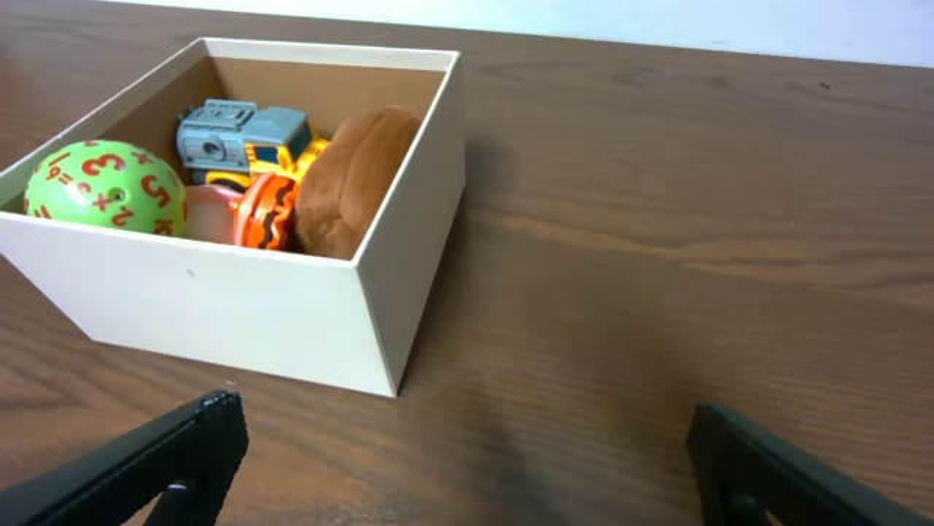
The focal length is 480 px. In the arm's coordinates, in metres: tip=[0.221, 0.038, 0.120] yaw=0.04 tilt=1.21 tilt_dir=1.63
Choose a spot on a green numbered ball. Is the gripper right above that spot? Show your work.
Green numbered ball: pixel (102, 183)
Going straight down, the gripper lands: below the image
Gap right in the image ≈ -0.168 m
Gap up in the image ≈ 0.135 m
Image right, in the arm's axes = (cos(yaw), sin(yaw)) = (cos(0.04), sin(0.04)) = (0.999, 0.040)
Image up, in the arm's axes = (-sin(yaw), cos(yaw)) = (-0.040, 0.999)
Move = gap right * image right + gap up * image up = -0.168 * (0.999, 0.040) + 0.135 * (-0.040, 0.999) = (-0.173, 0.128) m
Goal = tip + move = (0.221, 0.038) + (-0.173, 0.128) = (0.048, 0.166) m
Distance to move = sqrt((-0.173)^2 + 0.128^2) = 0.215 m
Lined up (within 0.02 m)? 0.215 >= 0.02, so no
